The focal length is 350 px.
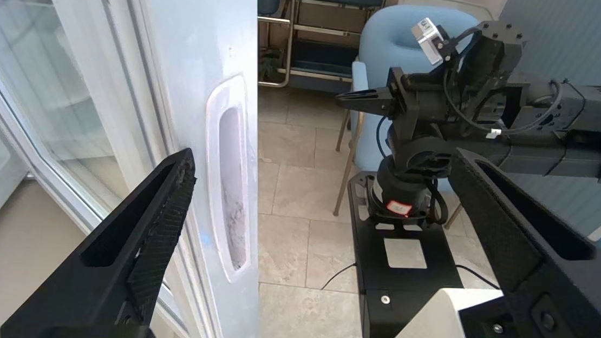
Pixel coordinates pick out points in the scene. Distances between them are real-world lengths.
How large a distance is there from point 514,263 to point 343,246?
1.47 metres

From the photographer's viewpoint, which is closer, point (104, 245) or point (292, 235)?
point (104, 245)

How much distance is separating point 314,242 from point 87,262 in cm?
145.3

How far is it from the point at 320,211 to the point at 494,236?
153.8 centimetres

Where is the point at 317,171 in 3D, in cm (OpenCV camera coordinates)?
(8.5, 1.2, 179.7)

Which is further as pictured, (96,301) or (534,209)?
(534,209)

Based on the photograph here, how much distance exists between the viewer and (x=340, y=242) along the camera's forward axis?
153.7 centimetres

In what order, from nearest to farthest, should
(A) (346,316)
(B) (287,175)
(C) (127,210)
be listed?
(C) (127,210), (A) (346,316), (B) (287,175)

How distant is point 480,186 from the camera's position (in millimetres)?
106

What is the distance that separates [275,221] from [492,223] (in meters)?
1.47

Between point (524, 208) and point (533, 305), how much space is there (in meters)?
0.03

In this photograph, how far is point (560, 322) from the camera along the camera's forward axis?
0.245 ft

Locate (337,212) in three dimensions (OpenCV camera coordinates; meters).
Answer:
(0.165, 0.198, 1.609)

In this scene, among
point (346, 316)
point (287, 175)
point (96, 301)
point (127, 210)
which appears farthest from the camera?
point (287, 175)

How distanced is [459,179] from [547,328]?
0.05 metres

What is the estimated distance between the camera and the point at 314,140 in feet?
6.39

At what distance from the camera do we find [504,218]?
0.09 m

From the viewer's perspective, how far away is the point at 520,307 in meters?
0.09

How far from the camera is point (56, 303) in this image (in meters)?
0.07

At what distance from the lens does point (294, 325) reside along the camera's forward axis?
1261mm

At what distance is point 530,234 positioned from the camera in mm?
82

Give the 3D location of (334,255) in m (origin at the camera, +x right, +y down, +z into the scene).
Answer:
(0.142, 0.365, 1.489)

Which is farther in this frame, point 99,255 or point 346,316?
point 346,316
